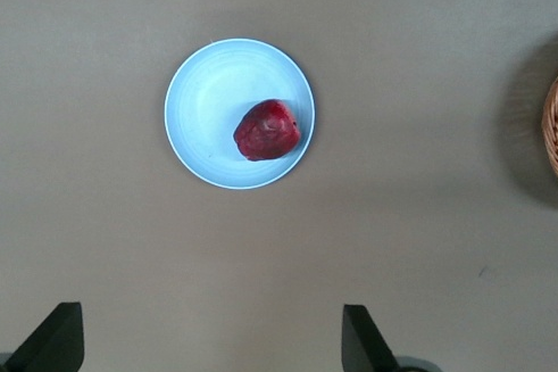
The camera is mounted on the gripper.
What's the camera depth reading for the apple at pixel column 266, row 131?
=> Along the camera's viewing axis, the apple at pixel column 266, row 131 is 21.3 in out.
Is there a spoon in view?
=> No, there is no spoon in view.
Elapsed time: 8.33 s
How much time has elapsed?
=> 8.33 seconds have elapsed.
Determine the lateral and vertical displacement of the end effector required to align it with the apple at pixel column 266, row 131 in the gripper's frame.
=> To line the gripper up with the apple at pixel column 266, row 131, it should move 1.7 in to the right and 2.7 in up.
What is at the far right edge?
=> Part of a wicker basket
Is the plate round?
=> Yes, the plate is round.
